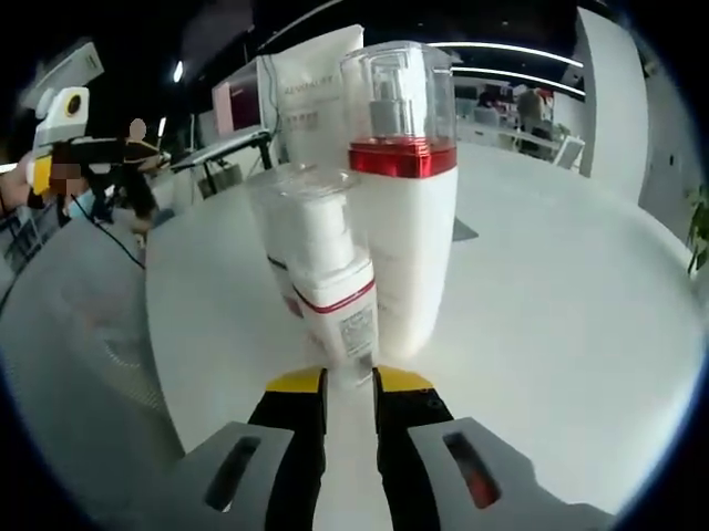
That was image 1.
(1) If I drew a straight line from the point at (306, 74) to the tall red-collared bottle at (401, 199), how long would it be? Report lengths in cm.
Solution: 8.2cm
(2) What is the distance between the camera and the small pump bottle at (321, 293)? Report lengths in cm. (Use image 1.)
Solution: 8.0cm
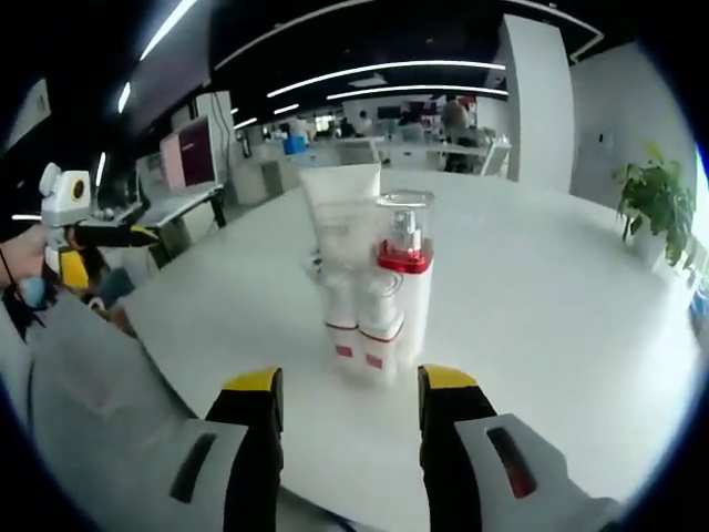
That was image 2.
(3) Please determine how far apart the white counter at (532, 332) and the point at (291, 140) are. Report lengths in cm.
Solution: 331.1cm
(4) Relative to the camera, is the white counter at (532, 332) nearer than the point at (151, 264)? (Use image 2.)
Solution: yes
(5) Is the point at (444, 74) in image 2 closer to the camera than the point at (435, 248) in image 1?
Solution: no
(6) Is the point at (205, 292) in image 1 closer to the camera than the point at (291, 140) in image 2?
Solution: yes
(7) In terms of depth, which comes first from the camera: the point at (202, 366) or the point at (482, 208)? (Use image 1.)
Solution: the point at (202, 366)
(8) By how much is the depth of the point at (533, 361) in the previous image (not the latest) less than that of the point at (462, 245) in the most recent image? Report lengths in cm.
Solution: 29.1cm
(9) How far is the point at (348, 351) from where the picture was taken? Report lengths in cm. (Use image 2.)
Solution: 18.7cm
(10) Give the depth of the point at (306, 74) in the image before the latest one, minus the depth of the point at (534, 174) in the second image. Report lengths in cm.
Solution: -179.3cm
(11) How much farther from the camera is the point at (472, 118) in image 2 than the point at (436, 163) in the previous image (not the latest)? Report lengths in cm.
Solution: 357.7cm
